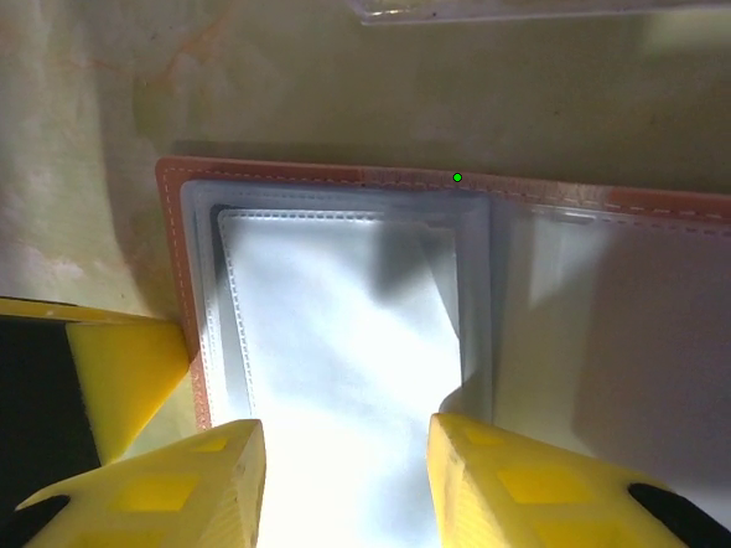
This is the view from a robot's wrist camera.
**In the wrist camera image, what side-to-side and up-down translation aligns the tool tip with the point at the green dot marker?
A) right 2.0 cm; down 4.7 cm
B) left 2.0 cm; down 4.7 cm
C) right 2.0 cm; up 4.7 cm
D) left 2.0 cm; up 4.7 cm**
C

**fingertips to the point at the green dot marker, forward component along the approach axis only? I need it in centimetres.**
1.8 cm.

